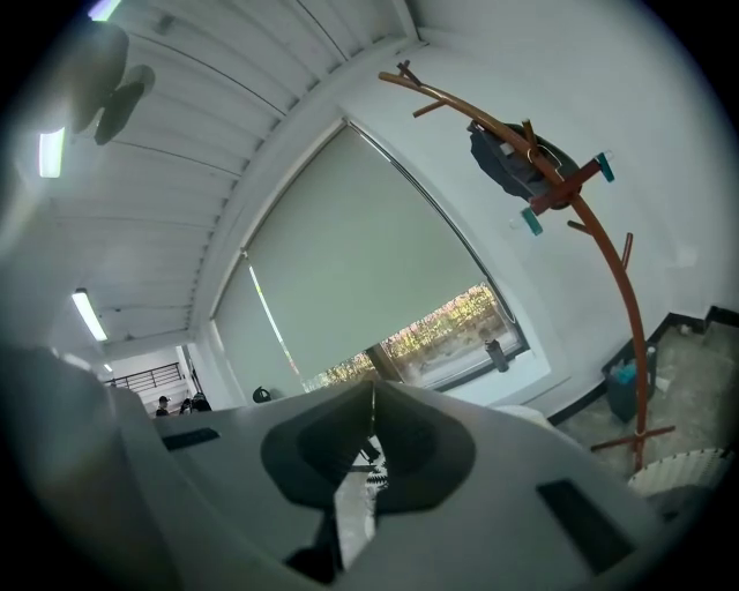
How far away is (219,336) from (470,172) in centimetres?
353.0

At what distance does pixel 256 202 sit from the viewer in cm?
136.0

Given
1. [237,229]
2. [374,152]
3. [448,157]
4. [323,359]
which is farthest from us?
[237,229]

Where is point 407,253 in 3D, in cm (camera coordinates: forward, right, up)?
(99.4, 19.6, 25.0)

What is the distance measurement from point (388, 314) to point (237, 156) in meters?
1.89

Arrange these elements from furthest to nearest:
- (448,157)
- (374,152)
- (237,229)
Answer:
(237,229), (374,152), (448,157)

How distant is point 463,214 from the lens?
68.4 centimetres

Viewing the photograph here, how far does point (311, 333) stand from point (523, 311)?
138.0cm

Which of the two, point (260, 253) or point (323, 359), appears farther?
point (260, 253)

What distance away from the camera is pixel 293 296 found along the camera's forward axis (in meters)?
1.38

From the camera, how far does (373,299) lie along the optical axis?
1097mm

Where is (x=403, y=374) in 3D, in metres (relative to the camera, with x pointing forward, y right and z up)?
(1.209, 0.220, -0.579)

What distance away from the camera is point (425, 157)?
718mm

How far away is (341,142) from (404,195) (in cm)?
76.6

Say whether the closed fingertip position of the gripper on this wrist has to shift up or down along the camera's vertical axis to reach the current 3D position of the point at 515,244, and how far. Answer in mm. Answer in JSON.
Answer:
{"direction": "up", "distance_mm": 275}

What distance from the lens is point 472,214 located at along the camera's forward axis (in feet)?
2.19

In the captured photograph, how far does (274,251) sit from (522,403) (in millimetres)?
2065

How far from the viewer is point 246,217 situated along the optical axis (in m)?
1.43

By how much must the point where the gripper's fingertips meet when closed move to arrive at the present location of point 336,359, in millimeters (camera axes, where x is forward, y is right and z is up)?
(1152, -273, -428)

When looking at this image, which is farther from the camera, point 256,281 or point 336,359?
point 256,281

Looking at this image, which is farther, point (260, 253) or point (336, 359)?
point (260, 253)

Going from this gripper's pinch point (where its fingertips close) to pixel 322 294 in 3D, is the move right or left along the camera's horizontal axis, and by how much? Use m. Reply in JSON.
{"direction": "left", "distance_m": 0.368}

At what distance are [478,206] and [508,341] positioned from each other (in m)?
0.80

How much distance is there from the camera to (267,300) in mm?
1548

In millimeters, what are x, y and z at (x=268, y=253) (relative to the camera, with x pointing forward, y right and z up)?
(1491, -1002, 408)

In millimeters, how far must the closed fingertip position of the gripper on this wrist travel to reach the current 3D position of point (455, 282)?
926

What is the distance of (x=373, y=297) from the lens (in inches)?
43.15
